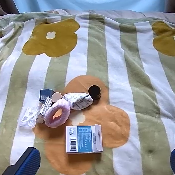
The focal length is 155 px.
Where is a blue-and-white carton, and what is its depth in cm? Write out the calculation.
Location: (84, 139)
Edges: (65, 140), (102, 138)
Span in pixels = sqrt((102 - 65)**2 + (140 - 138)**2) = 37 px
Physical span ~ 8.5 cm
Distance from the camera = focal length * physical span / span in pixels = 155 * 8.5 / 37 = 35.6 cm
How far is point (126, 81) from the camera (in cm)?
47.2
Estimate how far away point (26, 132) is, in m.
0.39
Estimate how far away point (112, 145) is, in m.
0.37
